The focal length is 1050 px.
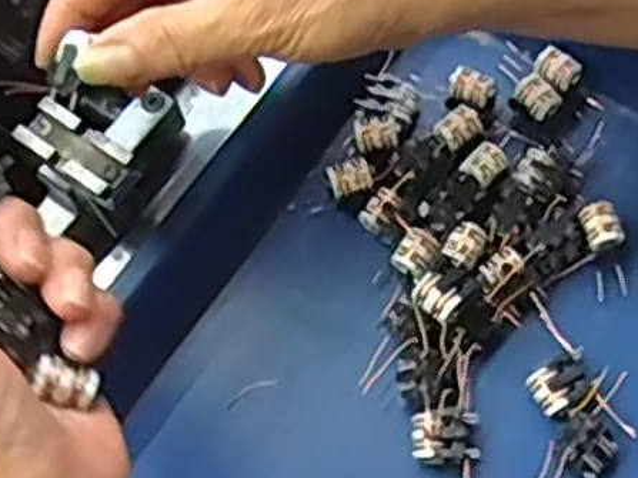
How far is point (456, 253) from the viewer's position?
39.7cm

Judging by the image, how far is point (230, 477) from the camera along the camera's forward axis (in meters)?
0.402

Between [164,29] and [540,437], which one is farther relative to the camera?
[540,437]

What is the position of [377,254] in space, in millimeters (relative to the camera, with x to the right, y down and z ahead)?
(24, 6, 424)

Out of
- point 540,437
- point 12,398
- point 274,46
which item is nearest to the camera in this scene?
point 12,398

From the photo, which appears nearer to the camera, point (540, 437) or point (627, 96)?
point (540, 437)

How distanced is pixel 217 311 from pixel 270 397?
0.142 ft

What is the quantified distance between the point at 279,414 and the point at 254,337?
33mm

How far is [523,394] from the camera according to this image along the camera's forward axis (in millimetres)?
390

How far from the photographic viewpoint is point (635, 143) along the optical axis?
43.3cm

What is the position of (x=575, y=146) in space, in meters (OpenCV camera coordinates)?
(0.107, -0.038, 0.428)

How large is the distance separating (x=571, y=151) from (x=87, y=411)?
0.732 ft

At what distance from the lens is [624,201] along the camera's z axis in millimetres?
421

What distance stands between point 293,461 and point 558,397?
10.2cm

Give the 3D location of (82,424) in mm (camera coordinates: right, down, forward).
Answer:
(-66, 52, 305)

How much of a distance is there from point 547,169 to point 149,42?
0.171 metres

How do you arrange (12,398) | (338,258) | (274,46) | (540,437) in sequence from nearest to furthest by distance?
(12,398)
(274,46)
(540,437)
(338,258)

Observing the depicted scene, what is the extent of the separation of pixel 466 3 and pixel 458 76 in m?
0.093

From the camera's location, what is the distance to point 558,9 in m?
0.344

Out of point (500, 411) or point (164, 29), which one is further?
point (500, 411)

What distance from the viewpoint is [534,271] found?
40.4 cm

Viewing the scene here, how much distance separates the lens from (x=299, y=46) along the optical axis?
327 mm

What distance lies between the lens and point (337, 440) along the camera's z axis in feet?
1.315
